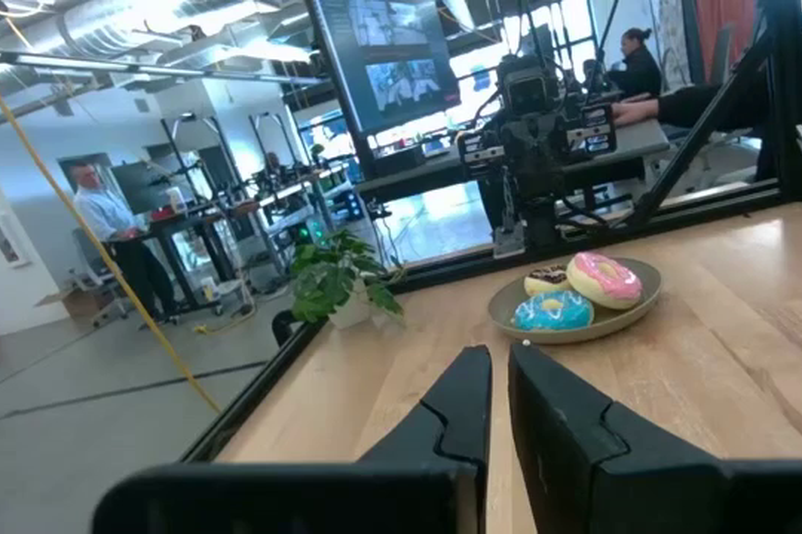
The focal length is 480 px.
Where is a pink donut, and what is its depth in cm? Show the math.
Pixel: (603, 281)
Endpoints: (569, 263), (639, 299)
Size in pixels = sqrt((639 - 569)^2 + (299 - 263)^2) = 79 px
Actual size: about 8.2 cm
Depth = focal length * actual size / size in pixels = 480 * 8.2 / 79 = 49.8 cm
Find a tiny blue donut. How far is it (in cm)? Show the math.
Pixel: (554, 310)
Endpoints: (516, 310), (593, 310)
Size in pixels = 593 - 516 = 77 px
Actual size: about 8.1 cm
Depth = focal length * actual size / size in pixels = 480 * 8.1 / 77 = 50.5 cm
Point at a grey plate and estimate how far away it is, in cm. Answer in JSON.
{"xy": [611, 319], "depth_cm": 46.3}
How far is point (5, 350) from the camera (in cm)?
412.7
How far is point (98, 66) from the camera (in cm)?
392.7
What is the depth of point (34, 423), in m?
2.723
